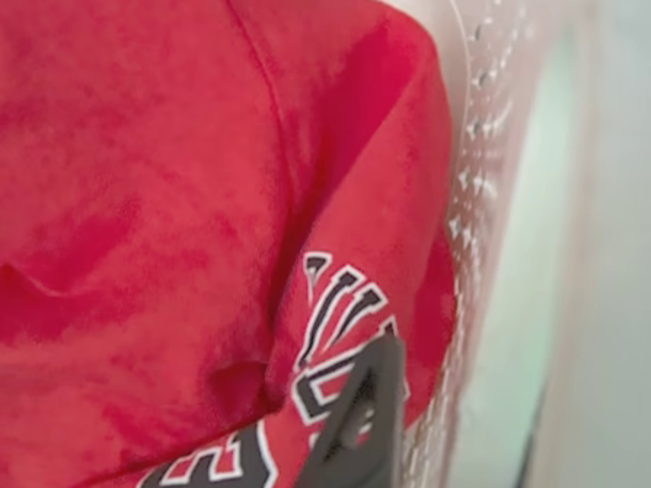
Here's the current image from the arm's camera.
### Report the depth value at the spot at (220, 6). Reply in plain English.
The spot at (220, 6) lies at roughly 6.5 inches from the camera.

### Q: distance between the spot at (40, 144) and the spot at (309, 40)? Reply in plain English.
Taking depth into account, the spot at (40, 144) and the spot at (309, 40) are 2.4 inches apart.

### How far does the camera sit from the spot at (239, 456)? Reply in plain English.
From the lens, the spot at (239, 456) is about 6.0 inches away.

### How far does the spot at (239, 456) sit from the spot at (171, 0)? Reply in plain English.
Measured point to point, the spot at (171, 0) and the spot at (239, 456) are 3.9 inches apart.

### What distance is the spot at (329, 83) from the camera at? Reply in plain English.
From where the picture was taken, the spot at (329, 83) is about 6.6 inches away.

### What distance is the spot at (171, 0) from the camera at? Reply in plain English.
The camera sees the spot at (171, 0) at a depth of 6.5 inches.

